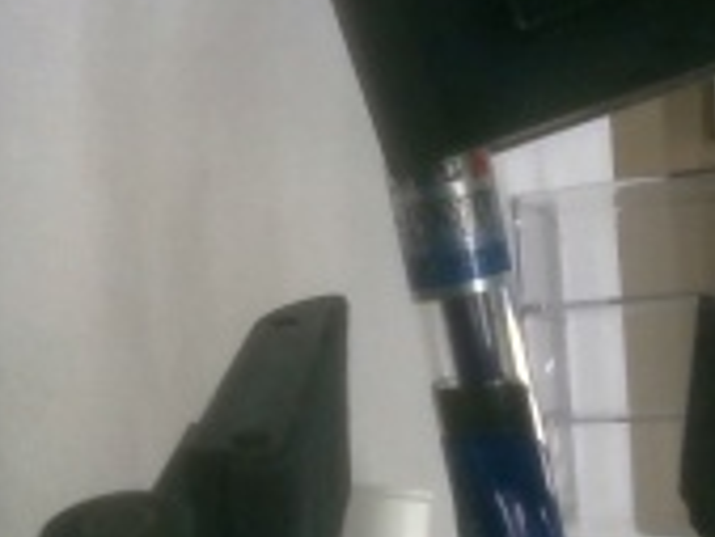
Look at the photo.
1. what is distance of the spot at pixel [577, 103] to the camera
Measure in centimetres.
8.4 cm
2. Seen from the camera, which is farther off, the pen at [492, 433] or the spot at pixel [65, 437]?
The spot at pixel [65, 437]
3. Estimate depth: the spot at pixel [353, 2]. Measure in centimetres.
9.0 cm
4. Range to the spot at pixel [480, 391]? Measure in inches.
3.8 in
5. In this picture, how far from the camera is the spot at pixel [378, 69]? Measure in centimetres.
9.1 cm
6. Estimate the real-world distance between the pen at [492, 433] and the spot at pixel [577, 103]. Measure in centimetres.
3.5 cm
